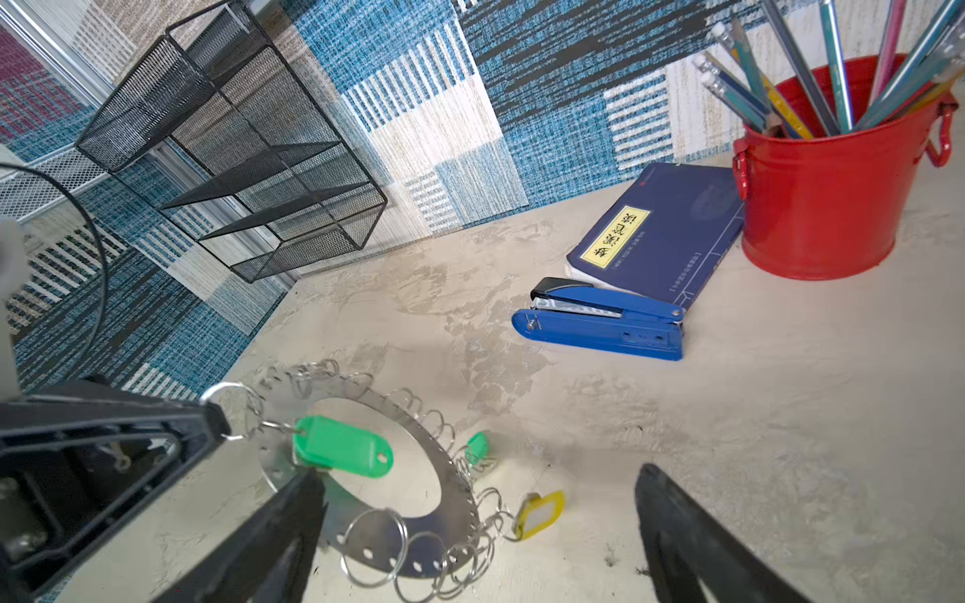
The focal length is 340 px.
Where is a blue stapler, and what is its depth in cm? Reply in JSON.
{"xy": [581, 315], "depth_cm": 31.7}
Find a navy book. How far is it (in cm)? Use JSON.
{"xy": [655, 247], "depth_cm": 34.8}
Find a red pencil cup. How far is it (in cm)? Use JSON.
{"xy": [822, 189], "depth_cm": 22.3}
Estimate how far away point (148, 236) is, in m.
0.640
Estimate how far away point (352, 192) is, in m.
0.616
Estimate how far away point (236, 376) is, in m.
0.629
